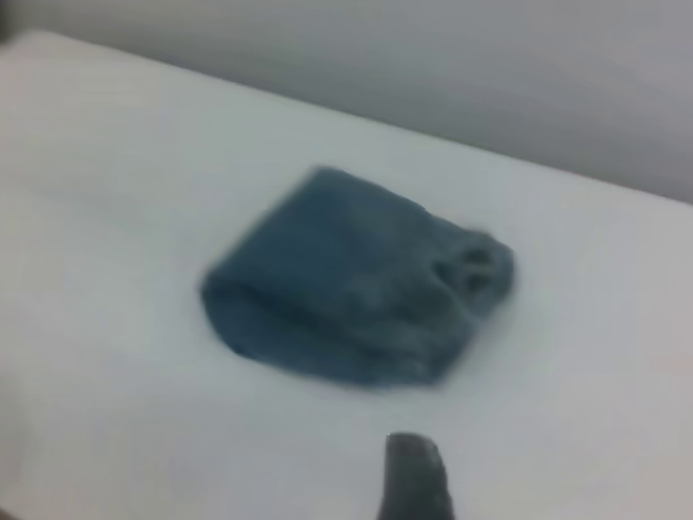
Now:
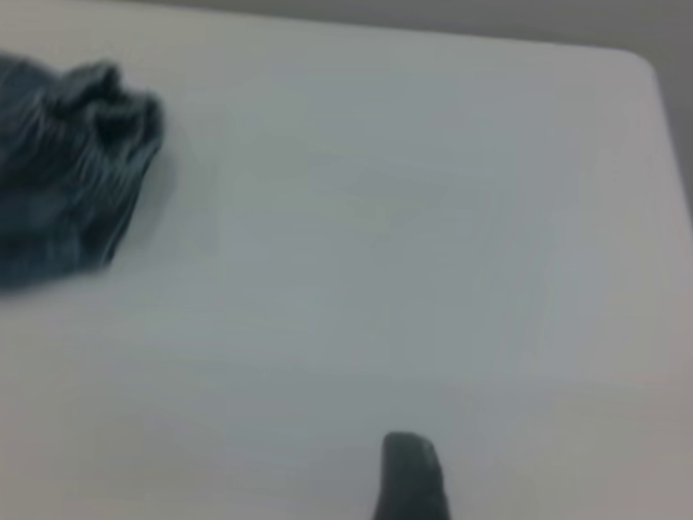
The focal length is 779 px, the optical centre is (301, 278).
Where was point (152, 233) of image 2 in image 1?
[483, 365]
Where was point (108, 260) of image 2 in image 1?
[442, 380]
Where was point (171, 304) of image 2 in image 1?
[489, 435]
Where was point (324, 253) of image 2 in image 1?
[637, 425]
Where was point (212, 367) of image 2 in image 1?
[515, 503]
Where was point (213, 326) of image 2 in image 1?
[522, 466]
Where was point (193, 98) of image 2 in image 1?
[541, 247]
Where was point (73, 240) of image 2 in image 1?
[422, 360]
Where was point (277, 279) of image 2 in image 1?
[588, 438]
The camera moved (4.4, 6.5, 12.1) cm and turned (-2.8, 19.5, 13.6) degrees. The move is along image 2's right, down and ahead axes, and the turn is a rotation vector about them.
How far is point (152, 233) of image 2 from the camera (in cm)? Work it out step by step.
Same point in image 1: (483, 365)
Lens distortion: small
Corrected for the turn = (483, 365) rotated by (2.8, -19.5, -13.6) degrees = (227, 312)
Disparity in y = 312 − 233 = 79 px
Pixels from centre = 312 − 278 = 34 px
Depth = (focal length × move down − pixels from centre × move ahead) / disparity = (779 × 6.5 − 34 × 12.1) / 79 = (5063.5 − 411.4) / 79 = 4652.1 / 79 = 58.9 cm
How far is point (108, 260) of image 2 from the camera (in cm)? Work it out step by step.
Same point in image 1: (442, 380)
Lens distortion: small
Corrected for the turn = (442, 380) rotated by (2.8, -19.5, -13.6) degrees = (192, 337)
Disparity in x = 192 − 108 = 84 px
Pixels from centre = 192 − 301 = -109 px
Depth = (focal length × move right − pixels from centre × move ahead) / disparity = (779 × 4.4 − (-109) × 12.1) / 84 = (3427.6 − (-1318.9)) / 84 = 4746.5 / 84 = 56.5 cm
